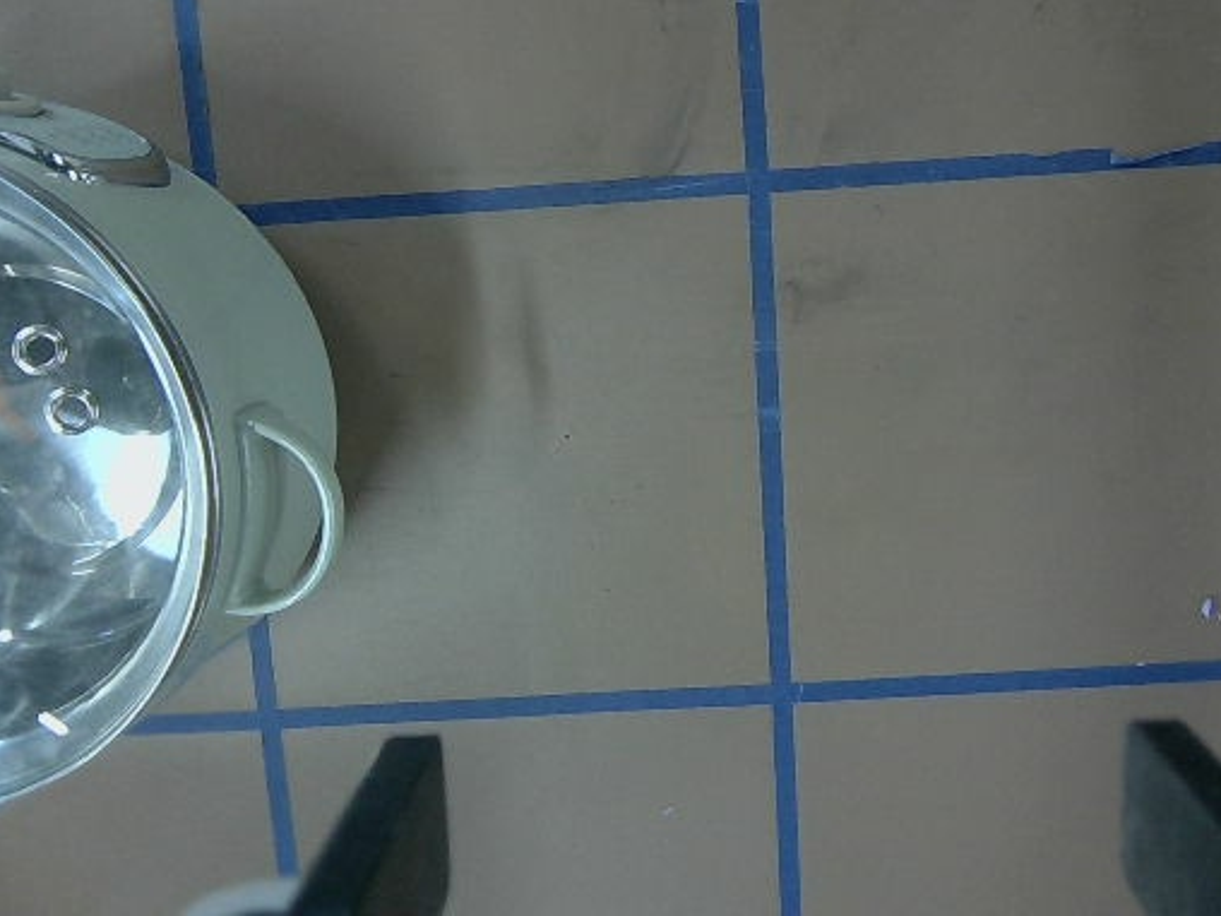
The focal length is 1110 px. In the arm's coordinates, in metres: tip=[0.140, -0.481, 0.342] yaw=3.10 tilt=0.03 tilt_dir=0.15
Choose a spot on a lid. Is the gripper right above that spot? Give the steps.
Lid: at (58, 433)
Going straight down, the gripper lands at: (743, 393)
Offset right in the picture ≈ -0.275 m
Offset up in the picture ≈ -0.002 m
Picture right, in the arm's axes = (cos(yaw), sin(yaw)) = (cos(3.10), sin(3.10)) = (-0.999, 0.042)
Picture up, in the arm's axes = (-sin(yaw), cos(yaw)) = (-0.042, -0.999)
Move = offset right × picture right + offset up × picture up = -0.275 × (-0.999, 0.042) + (-0.002) × (-0.042, -0.999) = (0.275, -0.010) m
New position = tip + move = (0.140, -0.481) + (0.275, -0.010) = (0.415, -0.491) m
Distance to move = √(0.275² + (-0.010)²) = 0.275 m
Lined up (within 0.02 m)? 0.275 ≥ 0.02, so no
